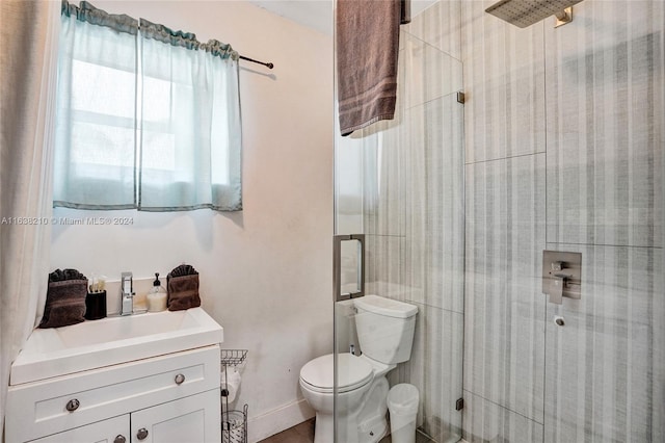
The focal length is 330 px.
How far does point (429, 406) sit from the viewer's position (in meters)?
1.53

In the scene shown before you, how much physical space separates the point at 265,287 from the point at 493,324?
1205mm

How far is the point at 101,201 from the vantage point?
1.44 meters

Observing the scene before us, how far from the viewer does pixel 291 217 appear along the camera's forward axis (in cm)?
204

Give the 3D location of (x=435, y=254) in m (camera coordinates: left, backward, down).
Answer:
(-0.48, -1.54, 0.15)

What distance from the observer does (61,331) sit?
1.27 meters

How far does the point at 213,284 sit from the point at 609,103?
6.02 feet

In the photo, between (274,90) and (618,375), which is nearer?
(618,375)

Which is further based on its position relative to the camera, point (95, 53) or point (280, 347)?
point (280, 347)

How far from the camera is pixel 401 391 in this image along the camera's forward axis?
151 cm

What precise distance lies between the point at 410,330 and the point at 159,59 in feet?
5.70

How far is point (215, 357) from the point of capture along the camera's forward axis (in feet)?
4.19

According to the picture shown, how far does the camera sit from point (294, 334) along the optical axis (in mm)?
2051

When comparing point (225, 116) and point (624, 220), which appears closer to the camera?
point (624, 220)

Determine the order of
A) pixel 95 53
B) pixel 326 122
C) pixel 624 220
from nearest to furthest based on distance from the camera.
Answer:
pixel 624 220 < pixel 95 53 < pixel 326 122

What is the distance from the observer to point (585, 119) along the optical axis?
3.77ft

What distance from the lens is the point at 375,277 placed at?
148 centimetres

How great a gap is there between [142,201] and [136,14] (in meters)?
0.89

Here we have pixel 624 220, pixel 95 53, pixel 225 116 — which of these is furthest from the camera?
pixel 225 116

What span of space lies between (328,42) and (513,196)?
159 cm

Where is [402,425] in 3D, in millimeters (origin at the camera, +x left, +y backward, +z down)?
(-320, -1499, 931)

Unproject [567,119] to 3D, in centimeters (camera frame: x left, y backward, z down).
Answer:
(-86, -120, -37)

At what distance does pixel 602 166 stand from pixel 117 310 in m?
2.00
